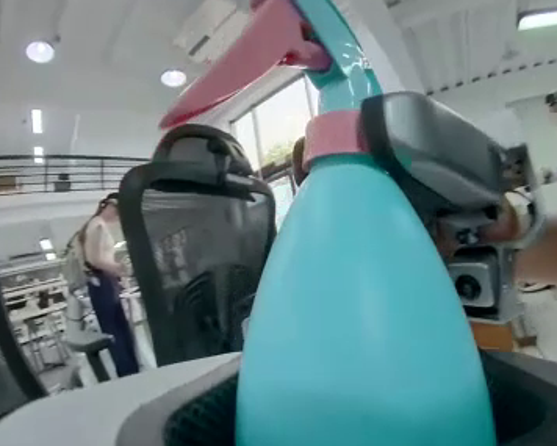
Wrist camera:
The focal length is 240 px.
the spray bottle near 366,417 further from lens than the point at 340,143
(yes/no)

No

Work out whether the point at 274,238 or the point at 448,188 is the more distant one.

The point at 274,238

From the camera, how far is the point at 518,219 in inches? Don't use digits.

Four inches

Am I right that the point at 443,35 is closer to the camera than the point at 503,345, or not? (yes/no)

No

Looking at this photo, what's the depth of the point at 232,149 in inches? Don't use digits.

Twenty-five inches

